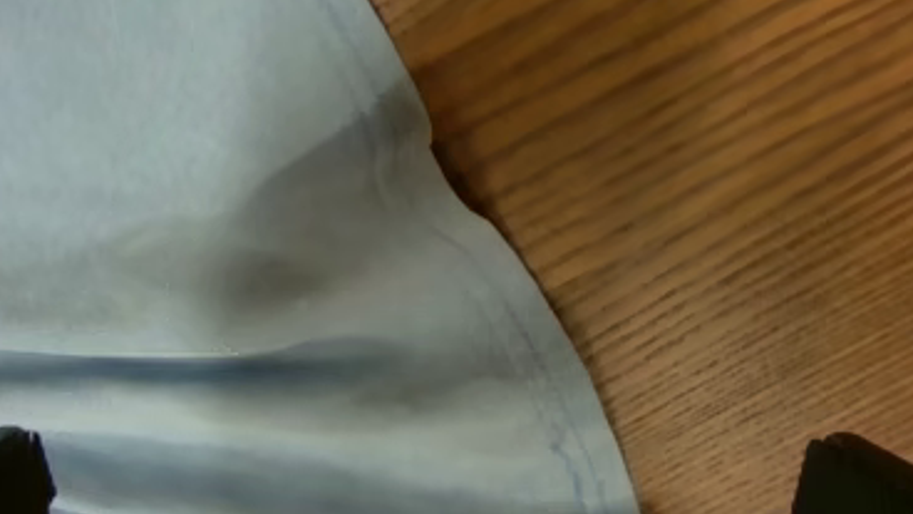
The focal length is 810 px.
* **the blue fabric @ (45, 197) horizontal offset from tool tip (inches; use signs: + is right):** -3.8
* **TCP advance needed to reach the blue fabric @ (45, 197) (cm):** 11.2
